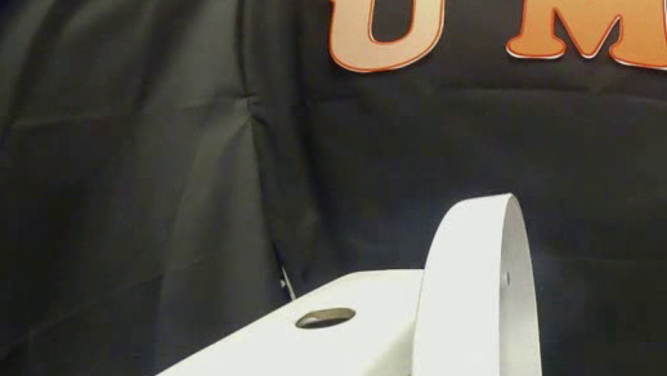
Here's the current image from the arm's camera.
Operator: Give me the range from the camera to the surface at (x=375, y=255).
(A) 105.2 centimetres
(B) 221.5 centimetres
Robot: A
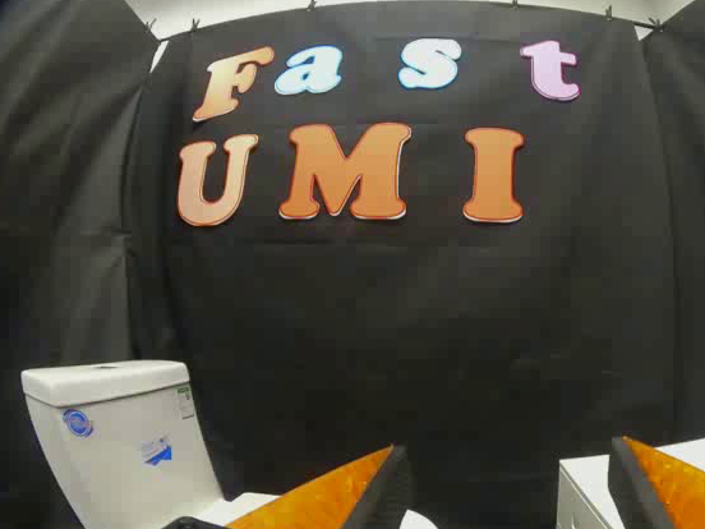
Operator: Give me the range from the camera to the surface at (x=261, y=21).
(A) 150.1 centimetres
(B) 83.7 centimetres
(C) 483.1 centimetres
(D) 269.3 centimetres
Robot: A
